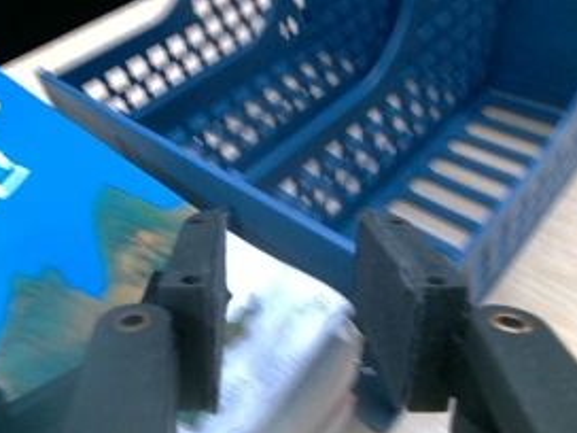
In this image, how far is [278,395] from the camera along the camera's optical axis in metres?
0.12

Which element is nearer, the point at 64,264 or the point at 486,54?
the point at 64,264

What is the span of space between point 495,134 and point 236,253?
0.25 meters

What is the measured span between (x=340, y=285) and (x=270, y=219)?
3.5 cm

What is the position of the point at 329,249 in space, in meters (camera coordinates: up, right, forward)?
(-0.011, 0.013, 0.154)

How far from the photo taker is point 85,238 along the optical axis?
0.16 meters

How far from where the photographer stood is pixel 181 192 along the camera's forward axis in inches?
8.75

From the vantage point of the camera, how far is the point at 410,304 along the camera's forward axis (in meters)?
0.08

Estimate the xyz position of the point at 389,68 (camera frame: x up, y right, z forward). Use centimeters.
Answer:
(7.3, 5.0, 23.4)

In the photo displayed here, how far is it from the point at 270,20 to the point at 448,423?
9.15 inches

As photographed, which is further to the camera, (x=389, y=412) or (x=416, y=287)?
(x=389, y=412)

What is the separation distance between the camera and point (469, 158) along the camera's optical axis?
12.19 inches

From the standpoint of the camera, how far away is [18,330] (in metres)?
0.14

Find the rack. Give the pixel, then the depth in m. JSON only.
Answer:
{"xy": [397, 100], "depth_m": 0.262}

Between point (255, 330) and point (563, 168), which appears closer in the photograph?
point (255, 330)

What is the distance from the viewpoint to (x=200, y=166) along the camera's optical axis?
0.615 feet

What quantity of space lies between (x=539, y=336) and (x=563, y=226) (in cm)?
23.7

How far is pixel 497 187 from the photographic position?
0.968ft
